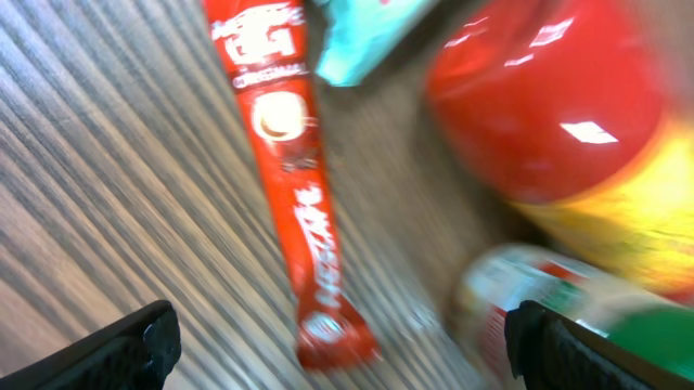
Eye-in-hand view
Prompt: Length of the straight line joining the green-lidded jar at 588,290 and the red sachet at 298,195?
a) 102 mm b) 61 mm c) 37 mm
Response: a)

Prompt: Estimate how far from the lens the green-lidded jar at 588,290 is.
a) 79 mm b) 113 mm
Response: b)

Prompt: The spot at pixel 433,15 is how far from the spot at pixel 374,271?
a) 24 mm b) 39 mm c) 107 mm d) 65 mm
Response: c)

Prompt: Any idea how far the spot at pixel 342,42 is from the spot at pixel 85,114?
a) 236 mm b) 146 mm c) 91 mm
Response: c)

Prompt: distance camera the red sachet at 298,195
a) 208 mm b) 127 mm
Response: b)

